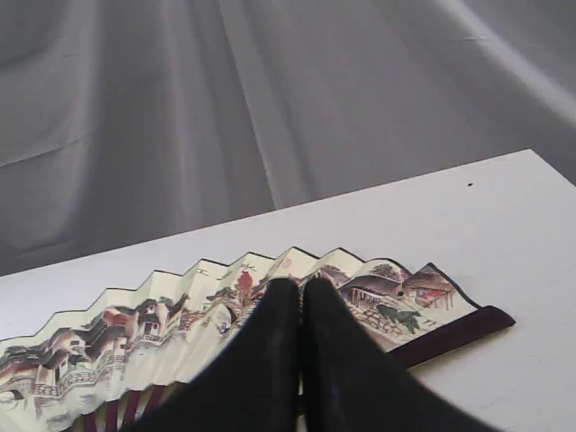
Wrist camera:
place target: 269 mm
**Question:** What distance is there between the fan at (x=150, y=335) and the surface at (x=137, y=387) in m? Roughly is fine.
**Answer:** 0.07

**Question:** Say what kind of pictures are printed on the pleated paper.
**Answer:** Buildings and trees

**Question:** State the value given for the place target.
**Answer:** The place target is given as 269 mm.

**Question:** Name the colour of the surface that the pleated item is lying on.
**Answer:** White

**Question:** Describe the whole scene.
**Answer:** A cream-coloured pleated paper fan with printed pictures and dark end pieces lies spread out on a white tabletop. A plain grey curtain hangs behind the table. A dark, blurry shape, probably part of the gripper, blocks the view at the bottom centre.

